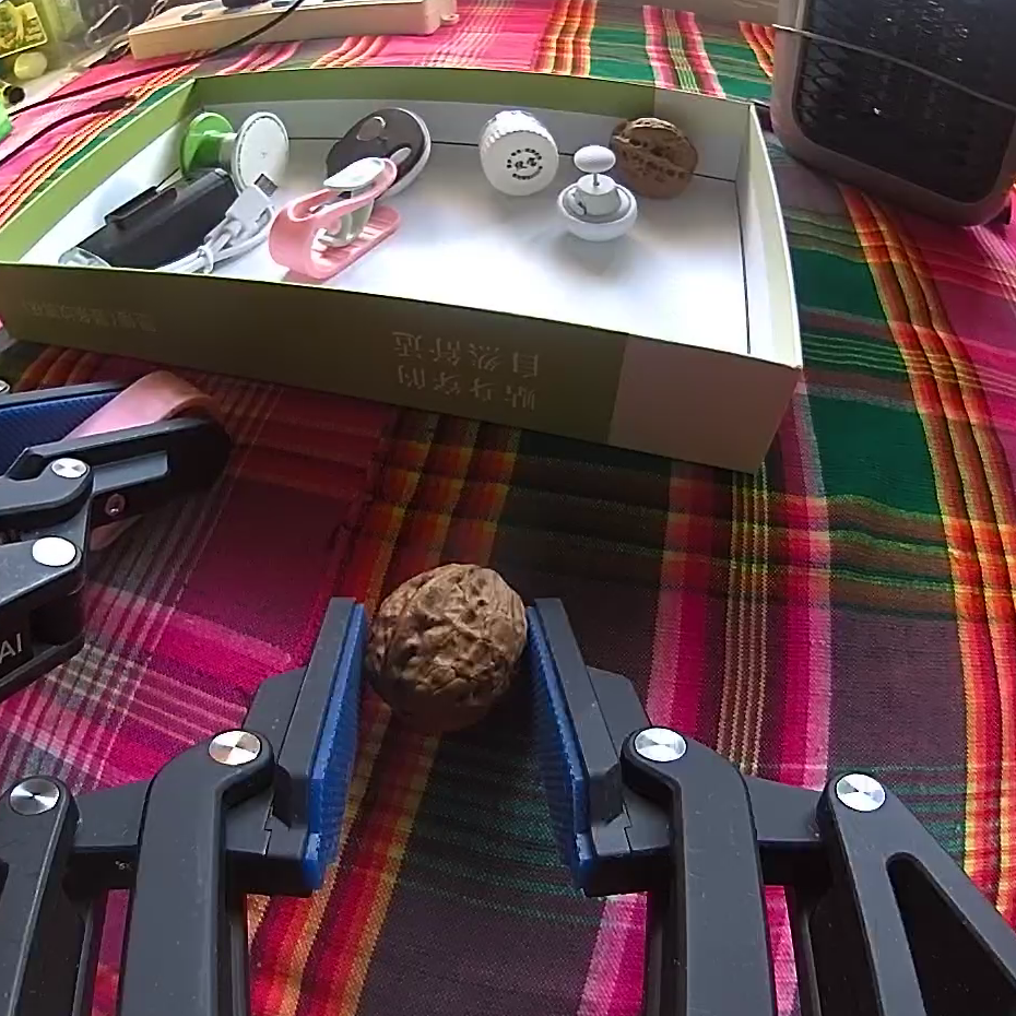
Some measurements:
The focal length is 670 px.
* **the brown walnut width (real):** 3 cm
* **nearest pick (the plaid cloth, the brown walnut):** The brown walnut
